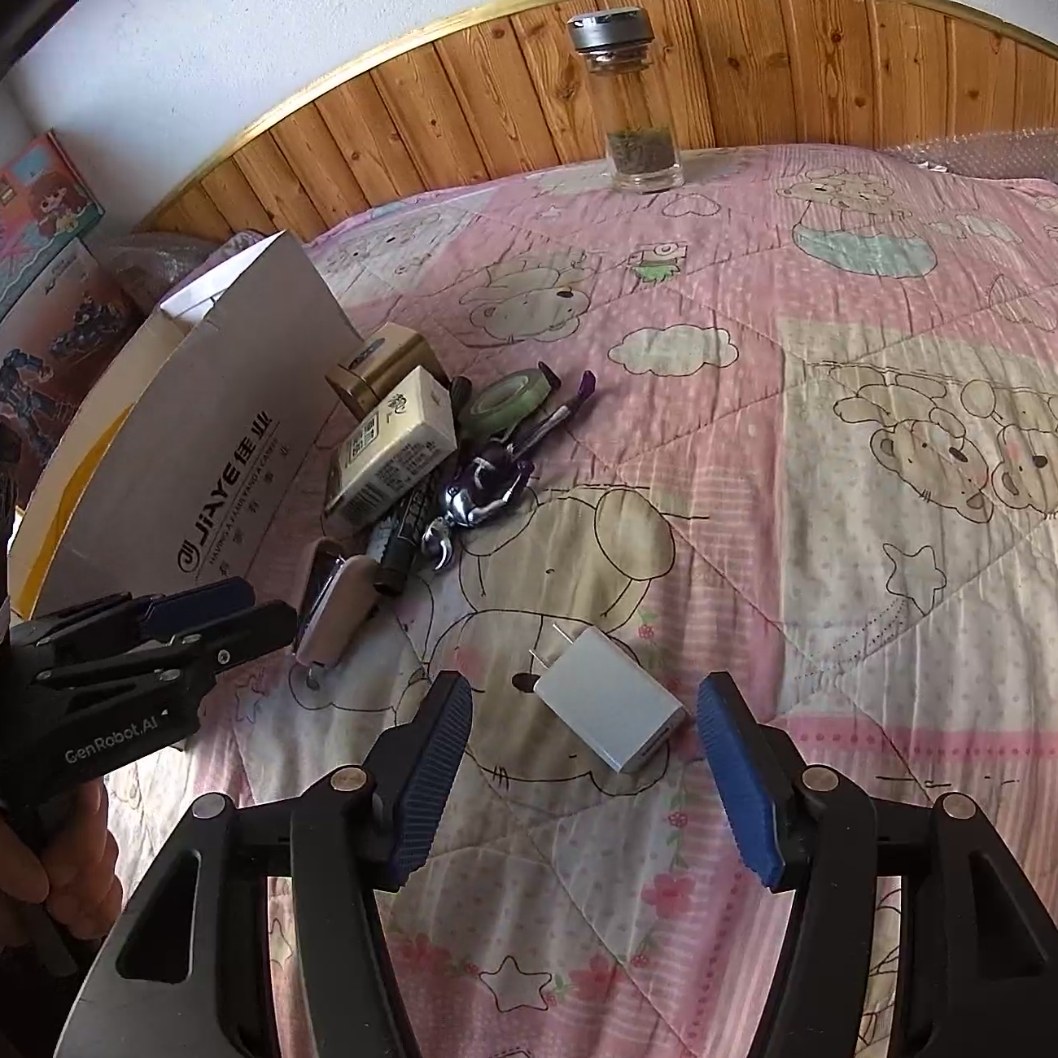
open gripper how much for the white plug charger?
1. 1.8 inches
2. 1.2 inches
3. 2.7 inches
2. 1.2 inches
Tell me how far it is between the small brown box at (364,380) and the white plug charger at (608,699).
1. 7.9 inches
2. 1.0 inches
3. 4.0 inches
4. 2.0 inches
1. 7.9 inches
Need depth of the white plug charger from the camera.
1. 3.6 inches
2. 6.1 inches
2. 6.1 inches
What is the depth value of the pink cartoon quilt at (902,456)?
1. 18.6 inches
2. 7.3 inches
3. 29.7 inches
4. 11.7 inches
2. 7.3 inches
